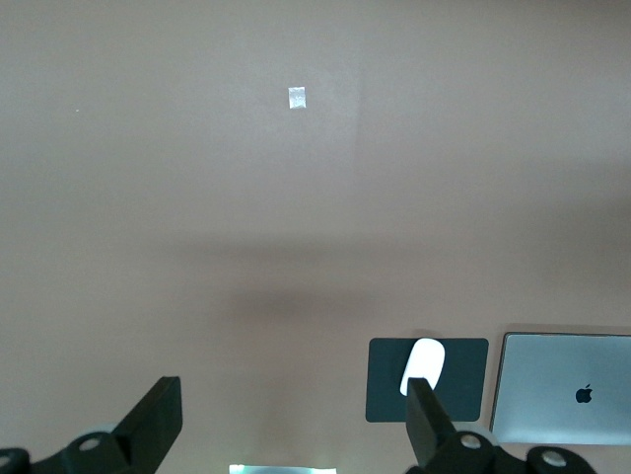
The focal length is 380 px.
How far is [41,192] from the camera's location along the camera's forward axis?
22.88 inches

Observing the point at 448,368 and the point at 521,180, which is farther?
the point at 448,368

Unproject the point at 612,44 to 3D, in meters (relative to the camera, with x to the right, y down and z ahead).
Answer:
(0.431, -0.287, 0.556)

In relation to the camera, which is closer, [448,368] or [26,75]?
[26,75]

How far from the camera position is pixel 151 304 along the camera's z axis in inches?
24.63

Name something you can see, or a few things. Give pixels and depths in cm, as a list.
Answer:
- mouse [424, 365]: 64.6 cm
- laptop [567, 399]: 67.8 cm

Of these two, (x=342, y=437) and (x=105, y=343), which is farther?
(x=342, y=437)

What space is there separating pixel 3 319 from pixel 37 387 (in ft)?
0.431

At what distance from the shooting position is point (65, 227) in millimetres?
594

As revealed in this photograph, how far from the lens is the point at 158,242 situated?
0.603 meters

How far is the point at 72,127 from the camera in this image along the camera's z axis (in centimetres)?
56.3

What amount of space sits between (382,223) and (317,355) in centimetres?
24.9

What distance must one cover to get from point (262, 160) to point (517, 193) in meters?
0.402

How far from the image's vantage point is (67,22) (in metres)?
0.530

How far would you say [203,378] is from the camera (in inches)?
25.90

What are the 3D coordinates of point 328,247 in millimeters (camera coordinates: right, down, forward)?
(16, 10, 613)

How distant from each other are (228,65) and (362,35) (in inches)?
7.78

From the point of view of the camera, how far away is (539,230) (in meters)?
0.616
